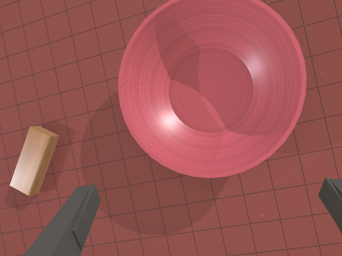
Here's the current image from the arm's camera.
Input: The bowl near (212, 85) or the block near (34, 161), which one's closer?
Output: the bowl
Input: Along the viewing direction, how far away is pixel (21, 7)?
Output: 24.3 cm
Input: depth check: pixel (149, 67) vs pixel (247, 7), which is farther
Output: pixel (149, 67)
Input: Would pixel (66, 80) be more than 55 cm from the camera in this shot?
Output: no
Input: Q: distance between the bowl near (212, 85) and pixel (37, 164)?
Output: 17.6 cm
